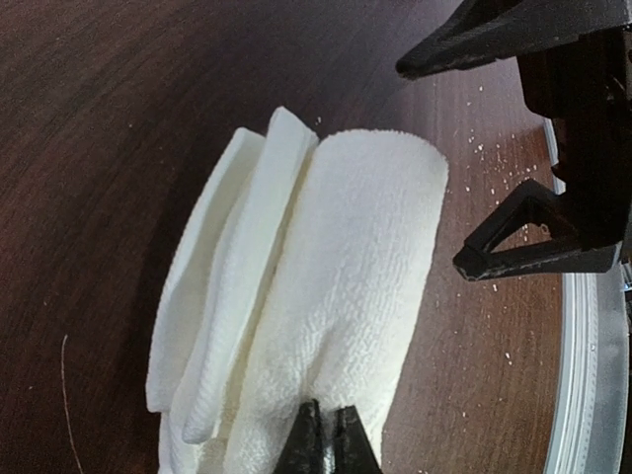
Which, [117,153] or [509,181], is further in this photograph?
[509,181]

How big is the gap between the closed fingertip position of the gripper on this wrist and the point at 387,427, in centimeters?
5.7

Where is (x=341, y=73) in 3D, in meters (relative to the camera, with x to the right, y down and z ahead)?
(0.010, -0.102, 0.177)

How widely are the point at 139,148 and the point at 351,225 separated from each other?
8.2 cm

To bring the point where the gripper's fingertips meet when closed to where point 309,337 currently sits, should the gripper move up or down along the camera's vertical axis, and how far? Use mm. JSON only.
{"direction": "up", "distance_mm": 30}

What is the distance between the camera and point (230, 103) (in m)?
0.132

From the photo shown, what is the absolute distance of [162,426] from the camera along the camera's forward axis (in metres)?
0.085

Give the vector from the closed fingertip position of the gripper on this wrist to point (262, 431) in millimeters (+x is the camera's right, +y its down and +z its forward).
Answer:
(-17, -6, -18)

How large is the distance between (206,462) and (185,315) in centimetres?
4.6

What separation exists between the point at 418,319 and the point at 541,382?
6.91 inches

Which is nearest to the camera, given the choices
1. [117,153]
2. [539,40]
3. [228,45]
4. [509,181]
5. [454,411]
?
[539,40]

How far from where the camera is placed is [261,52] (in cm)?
14.8

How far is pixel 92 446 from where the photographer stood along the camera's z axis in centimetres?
7.3

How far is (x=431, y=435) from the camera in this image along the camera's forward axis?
0.483 feet

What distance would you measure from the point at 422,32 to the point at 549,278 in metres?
0.273

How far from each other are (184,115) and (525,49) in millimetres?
123

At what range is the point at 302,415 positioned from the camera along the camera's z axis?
0.082 m

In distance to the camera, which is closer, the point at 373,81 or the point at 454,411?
the point at 454,411

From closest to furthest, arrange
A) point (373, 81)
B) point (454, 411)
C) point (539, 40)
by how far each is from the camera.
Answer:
point (539, 40) → point (454, 411) → point (373, 81)

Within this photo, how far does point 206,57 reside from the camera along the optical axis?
130mm

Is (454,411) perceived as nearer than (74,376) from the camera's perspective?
No

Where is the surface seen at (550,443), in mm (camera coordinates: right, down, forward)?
(213, 185, 225)

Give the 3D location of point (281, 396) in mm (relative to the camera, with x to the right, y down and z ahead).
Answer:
(-11, 38, 79)

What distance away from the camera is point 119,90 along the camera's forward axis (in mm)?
105

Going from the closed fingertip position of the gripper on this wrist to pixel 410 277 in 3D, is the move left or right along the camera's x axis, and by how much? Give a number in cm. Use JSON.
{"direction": "right", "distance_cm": 2.4}

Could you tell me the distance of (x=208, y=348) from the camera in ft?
0.257

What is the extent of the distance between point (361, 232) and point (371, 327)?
2.7 cm
